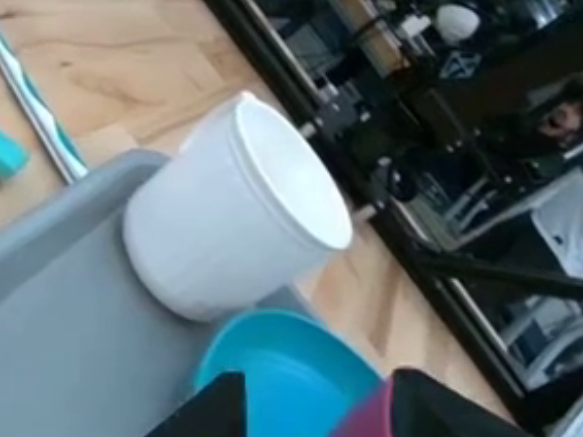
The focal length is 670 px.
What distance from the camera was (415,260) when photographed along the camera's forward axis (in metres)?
0.75

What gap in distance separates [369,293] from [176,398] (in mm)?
332

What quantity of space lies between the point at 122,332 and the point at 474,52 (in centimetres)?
48.8

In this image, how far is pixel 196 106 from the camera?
52.3cm

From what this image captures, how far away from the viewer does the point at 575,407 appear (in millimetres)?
723

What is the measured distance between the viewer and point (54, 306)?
0.27m

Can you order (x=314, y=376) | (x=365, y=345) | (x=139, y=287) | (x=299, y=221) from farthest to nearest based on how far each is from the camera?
(x=365, y=345) → (x=314, y=376) → (x=139, y=287) → (x=299, y=221)

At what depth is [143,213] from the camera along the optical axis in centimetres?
32.2

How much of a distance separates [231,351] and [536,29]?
17.34 inches

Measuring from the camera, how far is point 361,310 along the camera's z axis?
56.4cm

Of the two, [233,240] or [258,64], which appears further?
[258,64]

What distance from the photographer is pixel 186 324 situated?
1.114 ft

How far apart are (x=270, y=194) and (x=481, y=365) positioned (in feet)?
1.82

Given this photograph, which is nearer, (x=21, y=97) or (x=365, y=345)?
(x=21, y=97)

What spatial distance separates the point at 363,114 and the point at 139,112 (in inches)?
13.47

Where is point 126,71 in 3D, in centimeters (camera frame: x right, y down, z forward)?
(-11.3, -9.9, 46.1)

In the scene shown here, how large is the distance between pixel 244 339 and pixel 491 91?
0.42 meters

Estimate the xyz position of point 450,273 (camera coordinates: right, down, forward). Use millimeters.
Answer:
(182, 64, 774)

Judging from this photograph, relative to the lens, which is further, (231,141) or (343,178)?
(343,178)

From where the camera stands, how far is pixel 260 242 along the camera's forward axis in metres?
0.30

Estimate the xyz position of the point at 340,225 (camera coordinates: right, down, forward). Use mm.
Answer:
(24, 4, 329)

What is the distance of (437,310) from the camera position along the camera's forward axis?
2.467ft

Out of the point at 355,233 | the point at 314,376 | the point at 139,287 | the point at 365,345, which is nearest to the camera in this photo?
the point at 139,287
